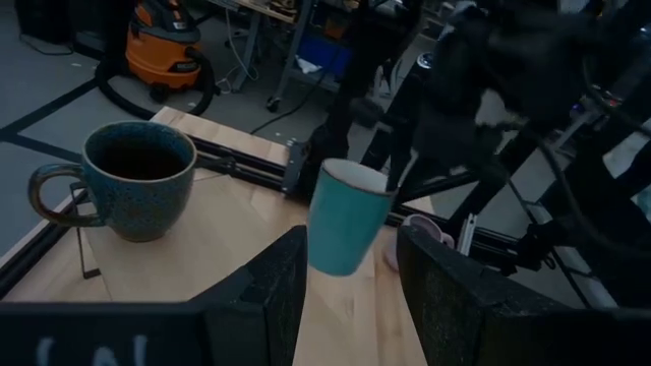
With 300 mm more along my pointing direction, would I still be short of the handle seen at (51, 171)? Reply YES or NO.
NO
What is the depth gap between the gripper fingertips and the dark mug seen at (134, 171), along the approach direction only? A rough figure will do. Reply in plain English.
Counting only the direction the gripper points, the dark mug seen at (134, 171) is ahead of the jaw tips by 258 mm.
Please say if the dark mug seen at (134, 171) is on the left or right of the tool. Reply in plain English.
Aligning the TCP with the dark mug seen at (134, 171) requires a shift to the left.
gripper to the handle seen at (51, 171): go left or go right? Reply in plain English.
The lateral correction needed for the handle seen at (51, 171) is to the left.
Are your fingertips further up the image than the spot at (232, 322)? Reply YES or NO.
YES.
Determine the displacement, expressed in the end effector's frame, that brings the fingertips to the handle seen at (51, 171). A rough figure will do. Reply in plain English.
In the end effector's own frame, reaching the handle seen at (51, 171) takes a move of 249 mm to the left, 28 mm down and 171 mm forward.
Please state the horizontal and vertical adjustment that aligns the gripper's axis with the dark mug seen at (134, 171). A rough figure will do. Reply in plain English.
In gripper coordinates, pointing the fingers straight at the dark mug seen at (134, 171) calls for a shift of 230 mm to the left and 55 mm down.
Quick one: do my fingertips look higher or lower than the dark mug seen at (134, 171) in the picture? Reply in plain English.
The fingertips are lower in the picture.
